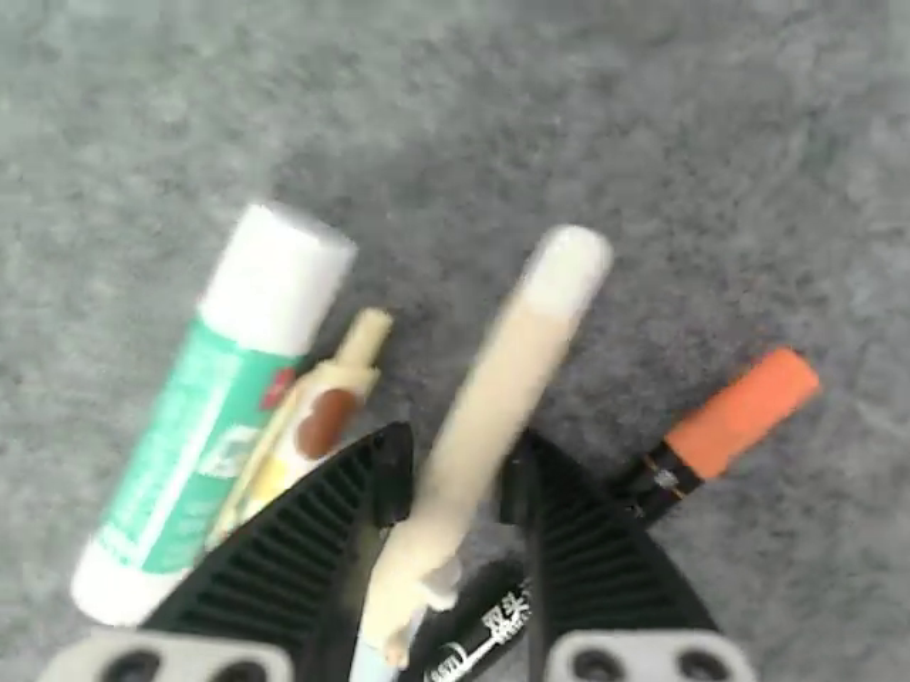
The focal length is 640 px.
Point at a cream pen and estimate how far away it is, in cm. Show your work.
Location: (526, 328)
Opposite edges: (436, 438), (499, 468)
Span in the image = √((499 - 436)² + (468 - 438)²) = 70 px
Physical span ≈ 1.3 cm
Depth = focal length × physical span / span in the image = 640 × 1.3 / 70 = 11.9 cm
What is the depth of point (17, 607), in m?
0.139
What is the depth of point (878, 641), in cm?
11.7
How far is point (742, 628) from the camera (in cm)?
12.0
